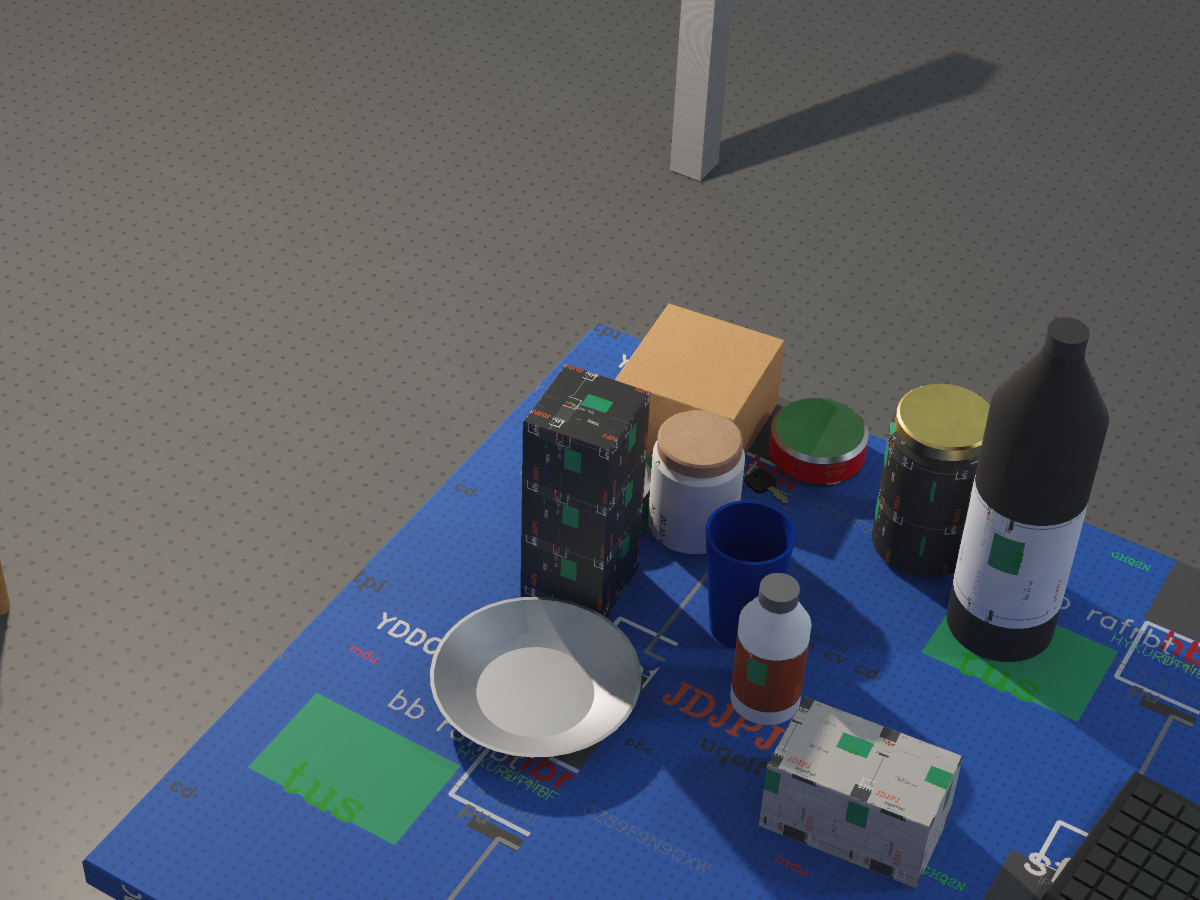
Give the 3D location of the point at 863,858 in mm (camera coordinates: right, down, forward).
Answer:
(193, 299, 1607)

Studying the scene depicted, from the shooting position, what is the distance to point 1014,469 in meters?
1.634

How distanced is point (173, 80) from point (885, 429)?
1.361 metres

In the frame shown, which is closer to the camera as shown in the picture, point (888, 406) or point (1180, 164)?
point (888, 406)

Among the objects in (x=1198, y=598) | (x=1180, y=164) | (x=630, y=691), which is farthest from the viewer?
(x=1180, y=164)

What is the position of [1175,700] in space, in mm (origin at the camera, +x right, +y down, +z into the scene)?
(457, 199, 1744)

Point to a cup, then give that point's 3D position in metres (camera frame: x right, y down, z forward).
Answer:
(729, 553), at (0.104, 0.083, 1.762)

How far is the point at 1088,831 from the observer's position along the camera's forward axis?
164.6cm

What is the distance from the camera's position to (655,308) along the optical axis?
3.221 metres

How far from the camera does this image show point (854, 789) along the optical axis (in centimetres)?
157.5

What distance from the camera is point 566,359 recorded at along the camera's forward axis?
2.020 meters

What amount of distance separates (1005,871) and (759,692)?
0.743 feet

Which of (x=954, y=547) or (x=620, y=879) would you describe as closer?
(x=620, y=879)

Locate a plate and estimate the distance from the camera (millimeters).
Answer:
(535, 677), 1733 millimeters

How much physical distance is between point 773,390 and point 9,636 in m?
1.198

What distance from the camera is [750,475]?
191.1 centimetres

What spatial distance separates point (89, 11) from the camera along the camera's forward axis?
12.307 feet

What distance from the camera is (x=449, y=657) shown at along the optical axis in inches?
67.92

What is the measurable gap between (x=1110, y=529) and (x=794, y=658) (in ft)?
4.468
